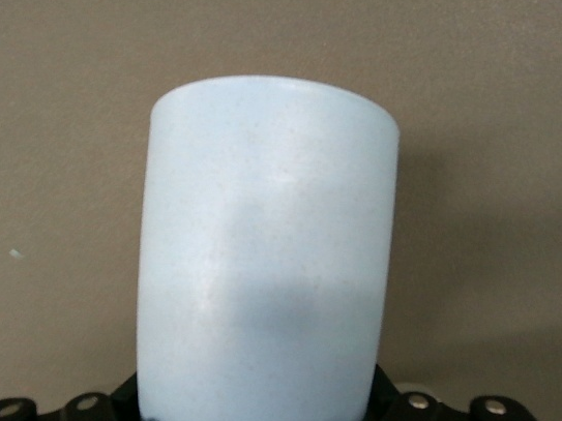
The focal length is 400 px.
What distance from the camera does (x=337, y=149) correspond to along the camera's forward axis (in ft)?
0.292

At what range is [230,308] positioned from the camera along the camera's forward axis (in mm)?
86

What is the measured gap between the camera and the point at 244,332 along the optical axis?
86mm

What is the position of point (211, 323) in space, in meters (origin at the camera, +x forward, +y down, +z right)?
(0.087, 0.025, -0.015)

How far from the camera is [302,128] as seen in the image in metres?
0.086

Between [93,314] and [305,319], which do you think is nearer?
[305,319]

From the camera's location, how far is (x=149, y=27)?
18.6 centimetres

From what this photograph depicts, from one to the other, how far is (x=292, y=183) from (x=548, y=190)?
0.401 feet

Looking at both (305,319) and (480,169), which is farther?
(480,169)

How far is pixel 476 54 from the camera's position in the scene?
156 millimetres

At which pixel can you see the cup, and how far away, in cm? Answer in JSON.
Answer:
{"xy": [268, 270], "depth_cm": 8.5}

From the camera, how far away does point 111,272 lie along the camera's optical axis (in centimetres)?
20.1

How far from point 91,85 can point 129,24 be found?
0.034 m

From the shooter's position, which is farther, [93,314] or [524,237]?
[93,314]

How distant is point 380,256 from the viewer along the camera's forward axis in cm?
10.1

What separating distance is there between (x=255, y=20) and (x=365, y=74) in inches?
2.12

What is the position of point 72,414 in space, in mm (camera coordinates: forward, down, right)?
(101, 52, -53)

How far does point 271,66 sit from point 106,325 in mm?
152
